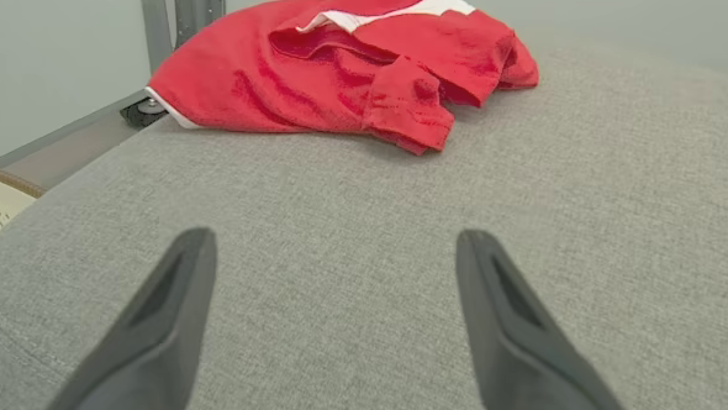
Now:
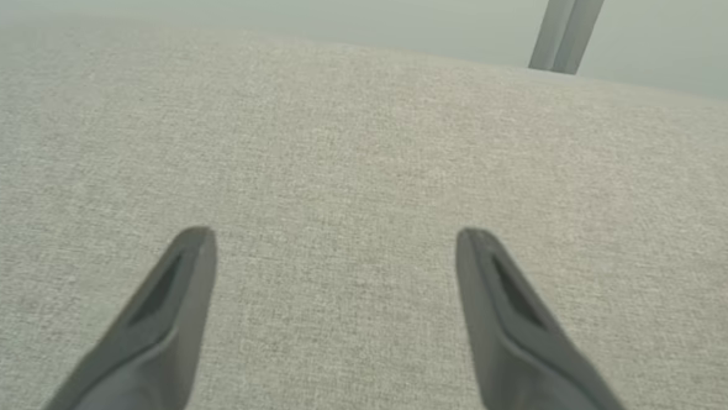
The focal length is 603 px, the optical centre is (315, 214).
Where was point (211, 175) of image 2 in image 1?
[606, 147]
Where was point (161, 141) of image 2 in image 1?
[555, 114]
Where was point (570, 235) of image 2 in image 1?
out of view
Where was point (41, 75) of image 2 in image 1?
hidden
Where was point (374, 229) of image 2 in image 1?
out of view
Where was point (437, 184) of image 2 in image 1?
out of view
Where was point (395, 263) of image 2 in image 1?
out of view
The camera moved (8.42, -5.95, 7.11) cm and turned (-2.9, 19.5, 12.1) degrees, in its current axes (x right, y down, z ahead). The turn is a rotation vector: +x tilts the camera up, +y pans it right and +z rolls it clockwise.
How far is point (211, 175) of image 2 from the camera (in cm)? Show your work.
In image 1: (606, 147)
Lens distortion: small
Corrected for the turn = (606, 147) rotated by (2.9, -19.5, -12.1) degrees = (363, 89)
Shift in x = 363 − 211 = 152 px
Pixels from centre = 363 − 315 = 48 px
Depth = (focal length × move right − pixels from centre × move ahead) ÷ shift = (603 × 8.42 − 48 × 7.11) ÷ 152 = (5077.26 − 341.28) ÷ 152 = 4735.98 ÷ 152 = 31.2 cm
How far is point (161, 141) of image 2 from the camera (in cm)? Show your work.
In image 1: (555, 114)
Lens distortion: small
Corrected for the turn = (555, 114) rotated by (2.9, -19.5, -12.1) degrees = (314, 65)
Shift in x = 314 − 161 = 153 px
Pixels from centre = 314 − 315 = -1 px
Depth = (focal length × move right − pixels from centre × move ahead) ÷ shift = (603 × 8.42 − (-1) × 7.11) ÷ 153 = (5077.26 − (-7.11)) ÷ 153 = 5084.37 ÷ 153 = 33.2 cm
